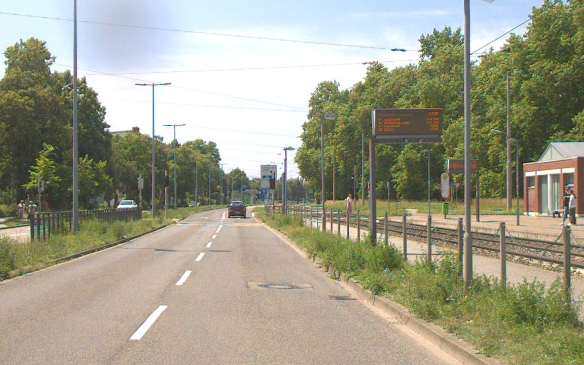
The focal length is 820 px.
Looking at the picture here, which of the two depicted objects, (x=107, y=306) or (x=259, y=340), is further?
(x=107, y=306)

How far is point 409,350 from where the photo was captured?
342 inches

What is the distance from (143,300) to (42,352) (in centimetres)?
453

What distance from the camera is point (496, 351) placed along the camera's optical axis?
25.1 ft

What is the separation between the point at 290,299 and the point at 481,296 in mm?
3882

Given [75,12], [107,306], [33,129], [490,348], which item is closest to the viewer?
[490,348]

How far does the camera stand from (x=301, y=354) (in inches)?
335

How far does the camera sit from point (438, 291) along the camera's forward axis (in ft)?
35.7

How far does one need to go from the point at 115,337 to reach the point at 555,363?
15.9 ft

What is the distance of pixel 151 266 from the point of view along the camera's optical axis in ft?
64.9

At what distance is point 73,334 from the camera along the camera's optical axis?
945cm

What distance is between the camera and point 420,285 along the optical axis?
12.4m

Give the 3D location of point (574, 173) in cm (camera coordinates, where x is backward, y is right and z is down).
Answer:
(-4725, 1611, -49)

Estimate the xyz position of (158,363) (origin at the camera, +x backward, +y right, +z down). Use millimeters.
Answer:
(-7845, -1285, 1666)

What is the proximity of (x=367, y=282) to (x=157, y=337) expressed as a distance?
5708 mm

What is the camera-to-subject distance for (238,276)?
17.2m

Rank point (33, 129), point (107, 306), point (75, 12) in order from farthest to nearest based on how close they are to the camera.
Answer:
point (33, 129) → point (75, 12) → point (107, 306)

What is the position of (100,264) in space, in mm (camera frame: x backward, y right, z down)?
(-20338, -4803, 1949)

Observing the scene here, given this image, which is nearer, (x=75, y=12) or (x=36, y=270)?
(x=36, y=270)

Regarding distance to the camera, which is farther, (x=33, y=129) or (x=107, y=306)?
(x=33, y=129)

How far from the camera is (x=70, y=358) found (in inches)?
314

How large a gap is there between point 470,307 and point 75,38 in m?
20.2

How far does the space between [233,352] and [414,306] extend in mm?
3396
